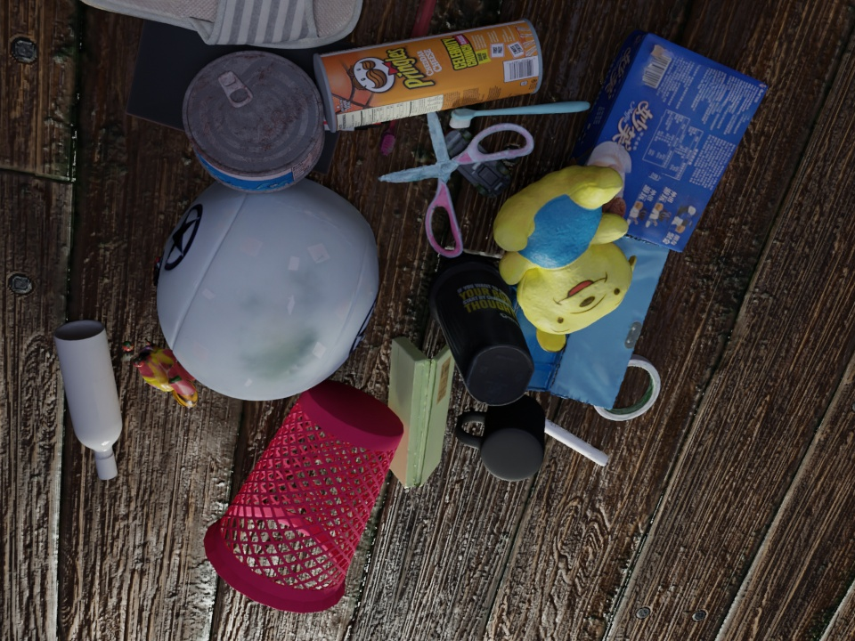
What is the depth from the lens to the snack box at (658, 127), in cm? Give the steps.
Opposite edges: (716, 62), (629, 235)
Actual size across the line of sight ≈ 21.6 cm
Size in pixels = √((716 - 629)² + (235 - 62)²) = 194 px
Focal length ≈ 820 px
Depth = focal length · actual size / size in pixels = 820 · 21.6 / 194 = 91.3 cm
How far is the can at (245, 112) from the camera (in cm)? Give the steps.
Opposite edges: (182, 119), (324, 119)
Actual size across the line of sight ≈ 13.8 cm
Size in pixels = 324 - 182 = 142 px
Depth = focal length · actual size / size in pixels = 820 · 13.8 / 142 = 79.7 cm
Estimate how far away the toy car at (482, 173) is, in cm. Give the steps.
Opposite edges: (445, 137), (510, 181)
Actual size across the line of sight ≈ 8.7 cm
Size in pixels = √((510 - 445)² + (181 - 137)²) = 78 px
Depth = focal length · actual size / size in pixels = 820 · 8.7 / 78 = 91.5 cm
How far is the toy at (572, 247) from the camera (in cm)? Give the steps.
Opposite edges: (559, 170), (558, 352)
Actual size across the line of sight ≈ 19.7 cm
Size in pixels = √((559 - 558)² + (352 - 170)²) = 182 px
Depth = focal length · actual size / size in pixels = 820 · 19.7 / 182 = 88.8 cm
